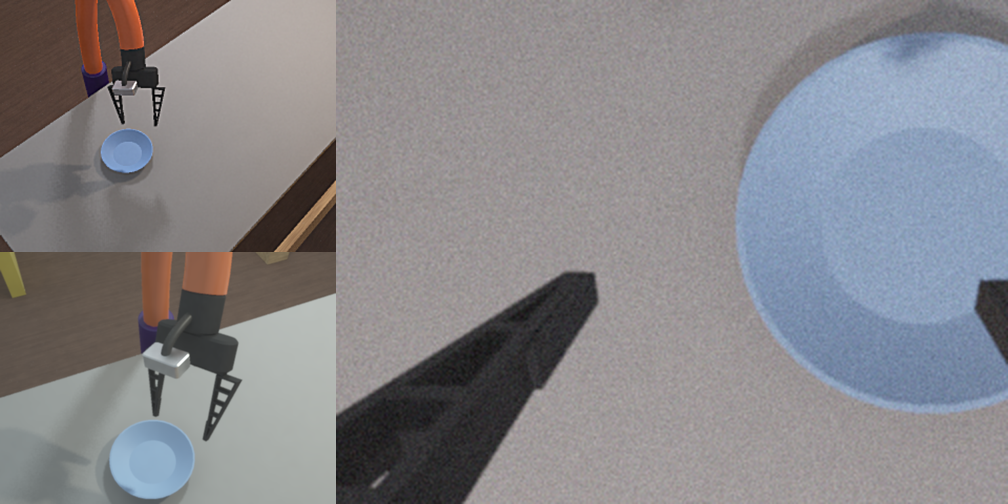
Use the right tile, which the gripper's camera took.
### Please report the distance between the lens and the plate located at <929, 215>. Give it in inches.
About 8.9in.

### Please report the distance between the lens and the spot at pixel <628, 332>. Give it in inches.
About 11.2in.

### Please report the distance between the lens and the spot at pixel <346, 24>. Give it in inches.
About 14.9in.

